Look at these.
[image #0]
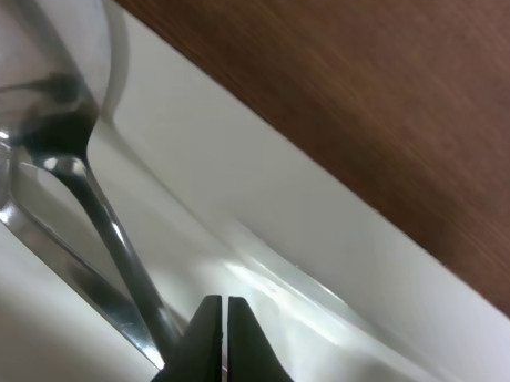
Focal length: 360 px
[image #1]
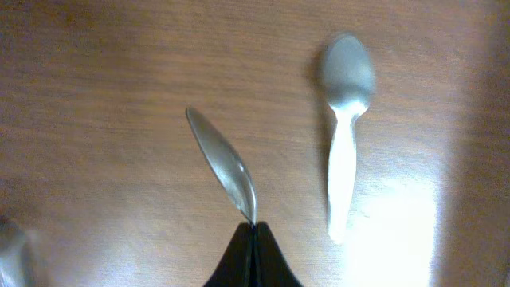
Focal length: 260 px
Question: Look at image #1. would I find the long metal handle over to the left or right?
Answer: Right

